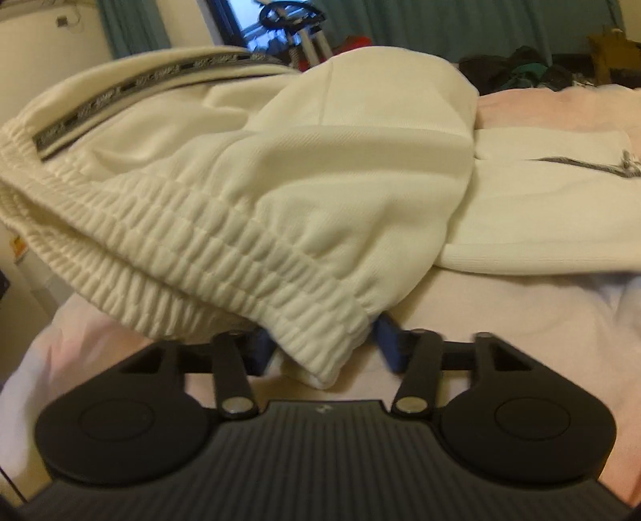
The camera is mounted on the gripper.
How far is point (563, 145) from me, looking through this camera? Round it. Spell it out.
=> Twenty-three centimetres.
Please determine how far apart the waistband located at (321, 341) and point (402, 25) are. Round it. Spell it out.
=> One hundred fifty-three centimetres.
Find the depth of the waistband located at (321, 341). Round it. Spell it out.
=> Eleven centimetres.
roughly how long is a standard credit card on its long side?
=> A standard credit card is about 8.6 cm long.
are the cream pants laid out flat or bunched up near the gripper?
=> bunched up
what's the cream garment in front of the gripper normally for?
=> wearing on the legs
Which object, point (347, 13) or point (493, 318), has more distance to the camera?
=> Point (347, 13).
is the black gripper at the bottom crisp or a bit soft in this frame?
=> a bit soft
